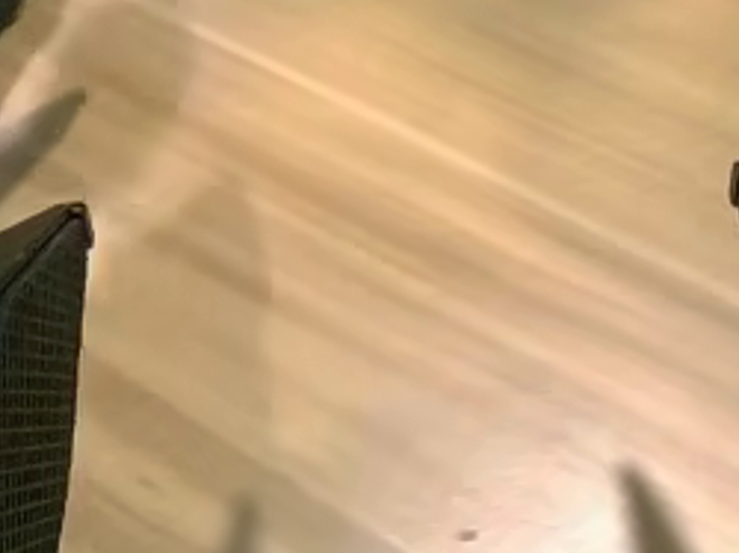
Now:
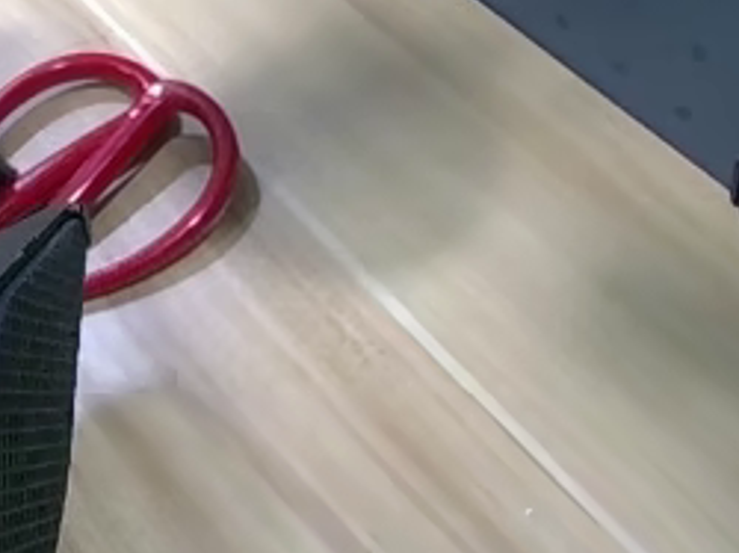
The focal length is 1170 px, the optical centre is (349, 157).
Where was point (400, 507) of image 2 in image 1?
[138, 151]
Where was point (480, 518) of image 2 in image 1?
[216, 135]
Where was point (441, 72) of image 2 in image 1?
out of view
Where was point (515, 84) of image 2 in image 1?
out of view
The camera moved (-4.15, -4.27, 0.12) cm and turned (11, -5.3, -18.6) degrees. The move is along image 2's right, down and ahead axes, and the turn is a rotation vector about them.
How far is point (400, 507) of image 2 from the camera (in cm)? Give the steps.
Match in image 1: (138, 151)
Lens distortion: small
With the camera's turn undone = (138, 151) rotated by (-11, 5.3, 18.6) degrees = (221, 323)
Disparity in y = 323 - 507 = -184 px
Pixels from centre = 323 - 157 = 166 px
Depth = (focal length * move down - pixels from centre * move ahead) / disparity = (1170 * (-4.27) - 166 * 0.12) / (-184) = (-4995.9 - 19.92) / (-184) = -5015.82 / (-184) = 27.3 cm
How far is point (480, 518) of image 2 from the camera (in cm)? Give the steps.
Match in image 1: (216, 135)
Lens distortion: small
With the camera's turn undone = (216, 135) rotated by (-11, 5.3, 18.6) degrees = (300, 333)
Disparity in y = 333 - 518 = -185 px
Pixels from centre = 333 - 157 = 176 px
Depth = (focal length * move down - pixels from centre * move ahead) / disparity = (1170 * (-4.27) - 176 * 0.12) / (-185) = (-4995.9 - 21.12) / (-185) = -5017.02 / (-185) = 27.1 cm
